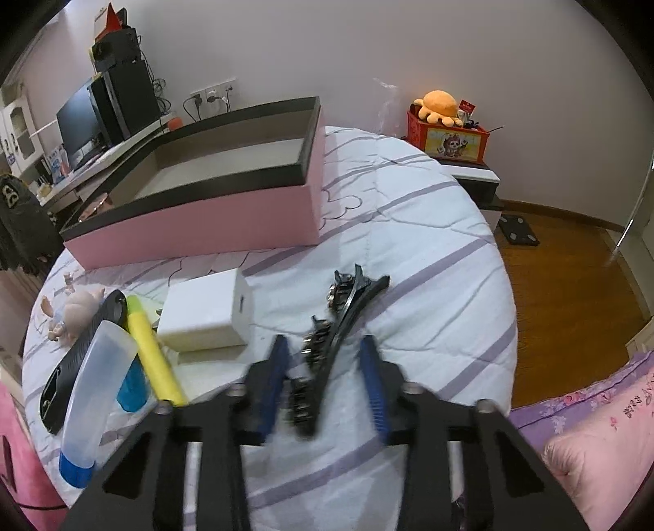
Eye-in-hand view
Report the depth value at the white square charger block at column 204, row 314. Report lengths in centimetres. 11.8 centimetres
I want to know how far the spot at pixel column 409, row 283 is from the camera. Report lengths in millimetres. 140 millimetres
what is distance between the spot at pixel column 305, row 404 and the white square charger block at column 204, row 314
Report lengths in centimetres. 6.7 centimetres
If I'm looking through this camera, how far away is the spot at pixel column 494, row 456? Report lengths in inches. 1.7 inches
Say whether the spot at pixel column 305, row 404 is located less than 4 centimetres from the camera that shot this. no
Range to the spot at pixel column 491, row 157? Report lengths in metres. 1.023 metres
